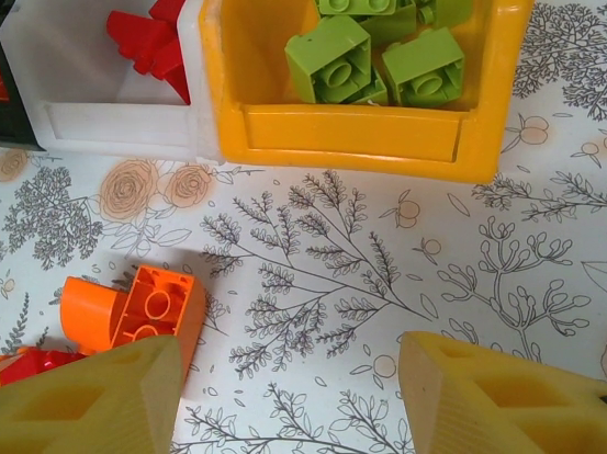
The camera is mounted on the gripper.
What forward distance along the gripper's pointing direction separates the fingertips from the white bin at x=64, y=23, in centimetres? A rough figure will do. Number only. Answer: 19
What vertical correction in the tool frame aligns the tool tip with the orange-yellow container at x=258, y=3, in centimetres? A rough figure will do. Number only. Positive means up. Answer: 7
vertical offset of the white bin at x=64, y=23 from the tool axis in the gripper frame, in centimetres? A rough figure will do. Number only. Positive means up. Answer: 6
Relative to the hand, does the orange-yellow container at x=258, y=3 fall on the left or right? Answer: left
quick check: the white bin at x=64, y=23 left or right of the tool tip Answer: left
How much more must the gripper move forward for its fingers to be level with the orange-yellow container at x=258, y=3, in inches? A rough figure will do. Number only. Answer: 6
